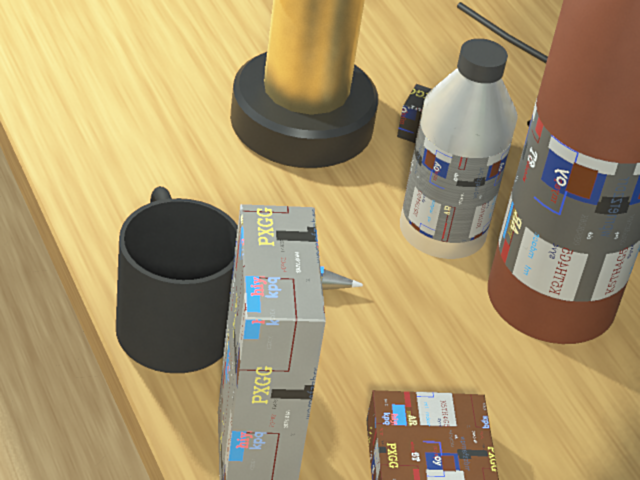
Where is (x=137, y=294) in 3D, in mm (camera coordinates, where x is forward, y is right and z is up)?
(911, -108, -32)

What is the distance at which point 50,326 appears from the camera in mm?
1783

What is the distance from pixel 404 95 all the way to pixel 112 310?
319mm

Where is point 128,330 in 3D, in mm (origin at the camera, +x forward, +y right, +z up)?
(938, -116, -55)

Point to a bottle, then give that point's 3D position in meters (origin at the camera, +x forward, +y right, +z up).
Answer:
(460, 155), at (0.989, 0.090, 0.054)

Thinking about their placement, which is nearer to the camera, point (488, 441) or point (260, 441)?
point (260, 441)

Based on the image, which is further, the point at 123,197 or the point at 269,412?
the point at 123,197

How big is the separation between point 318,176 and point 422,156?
0.364 feet

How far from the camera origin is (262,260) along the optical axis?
78.4 centimetres

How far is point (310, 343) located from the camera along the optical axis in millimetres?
769

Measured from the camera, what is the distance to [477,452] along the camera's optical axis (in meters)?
0.891

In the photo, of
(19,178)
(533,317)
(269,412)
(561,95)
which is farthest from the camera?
(19,178)

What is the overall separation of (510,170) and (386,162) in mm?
92

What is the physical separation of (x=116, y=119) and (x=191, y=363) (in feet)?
0.813

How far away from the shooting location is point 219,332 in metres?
0.940

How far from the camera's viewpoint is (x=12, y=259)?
1.854 m

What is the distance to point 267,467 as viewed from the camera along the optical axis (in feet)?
2.738

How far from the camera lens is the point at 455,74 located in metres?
0.982
